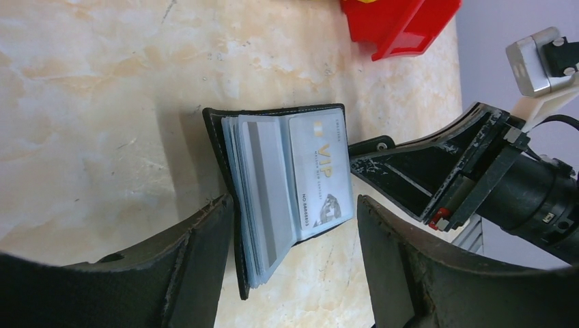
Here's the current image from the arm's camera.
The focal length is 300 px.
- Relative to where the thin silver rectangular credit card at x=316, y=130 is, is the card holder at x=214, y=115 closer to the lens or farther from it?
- closer
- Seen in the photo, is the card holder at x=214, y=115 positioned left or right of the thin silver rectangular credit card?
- left
